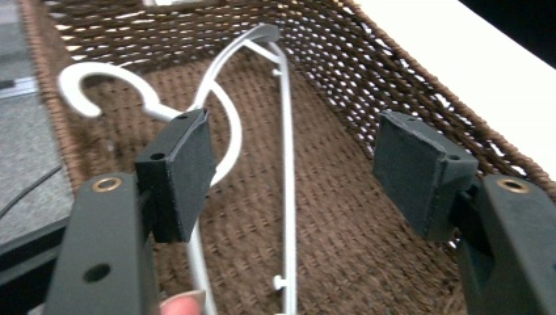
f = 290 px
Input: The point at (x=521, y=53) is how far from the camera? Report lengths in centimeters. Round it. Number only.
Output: 58
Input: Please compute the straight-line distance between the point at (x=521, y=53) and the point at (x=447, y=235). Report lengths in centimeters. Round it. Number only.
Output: 71
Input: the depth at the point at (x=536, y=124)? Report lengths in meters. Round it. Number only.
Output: 0.45
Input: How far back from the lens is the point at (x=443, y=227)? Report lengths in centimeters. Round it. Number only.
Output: 9
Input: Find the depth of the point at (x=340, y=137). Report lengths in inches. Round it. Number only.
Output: 13
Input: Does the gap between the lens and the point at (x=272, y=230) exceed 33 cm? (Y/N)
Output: N.
